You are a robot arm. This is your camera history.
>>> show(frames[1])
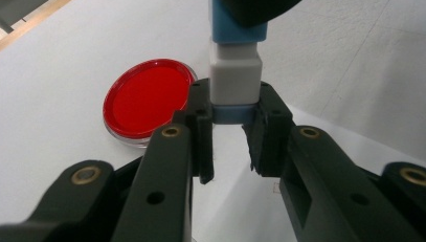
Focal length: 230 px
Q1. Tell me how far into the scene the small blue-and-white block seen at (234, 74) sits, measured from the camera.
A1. About 79 mm.

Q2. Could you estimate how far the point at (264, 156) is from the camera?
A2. About 88 mm.

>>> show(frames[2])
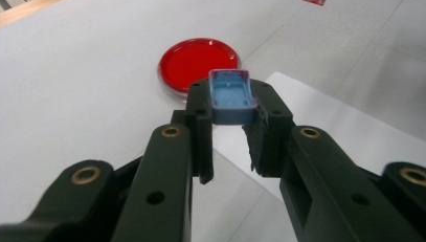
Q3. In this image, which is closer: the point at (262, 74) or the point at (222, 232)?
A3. The point at (222, 232).

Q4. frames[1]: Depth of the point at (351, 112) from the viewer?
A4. About 148 mm.

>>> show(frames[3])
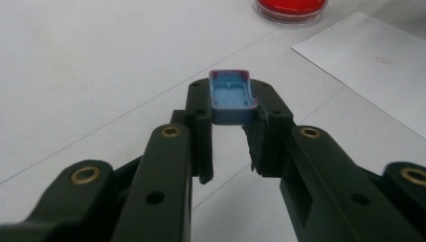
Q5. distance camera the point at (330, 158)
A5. About 67 mm.

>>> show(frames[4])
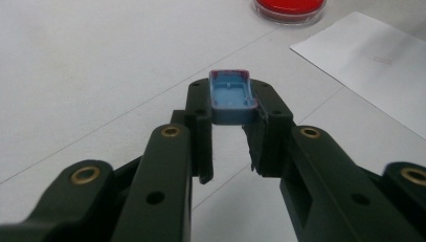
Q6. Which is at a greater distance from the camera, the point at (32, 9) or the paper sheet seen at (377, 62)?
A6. The point at (32, 9).

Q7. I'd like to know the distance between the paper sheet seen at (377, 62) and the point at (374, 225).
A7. About 212 mm.

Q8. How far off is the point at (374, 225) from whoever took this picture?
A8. About 47 mm.

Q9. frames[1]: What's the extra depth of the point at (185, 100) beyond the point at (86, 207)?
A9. About 117 mm.

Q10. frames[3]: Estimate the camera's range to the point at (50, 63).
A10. About 217 mm.

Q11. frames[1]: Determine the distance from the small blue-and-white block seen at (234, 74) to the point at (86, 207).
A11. About 59 mm.

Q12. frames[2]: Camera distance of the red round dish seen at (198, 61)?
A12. About 222 mm.

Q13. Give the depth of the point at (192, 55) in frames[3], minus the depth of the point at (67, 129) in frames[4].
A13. 46 mm.

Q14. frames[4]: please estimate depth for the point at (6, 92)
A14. About 195 mm.

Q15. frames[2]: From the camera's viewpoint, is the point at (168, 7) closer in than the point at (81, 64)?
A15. No.

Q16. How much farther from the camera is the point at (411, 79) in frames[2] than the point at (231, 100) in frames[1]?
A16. 124 mm.

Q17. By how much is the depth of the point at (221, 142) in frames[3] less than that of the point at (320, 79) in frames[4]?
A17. 32 mm.

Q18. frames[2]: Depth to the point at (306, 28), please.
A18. About 266 mm.

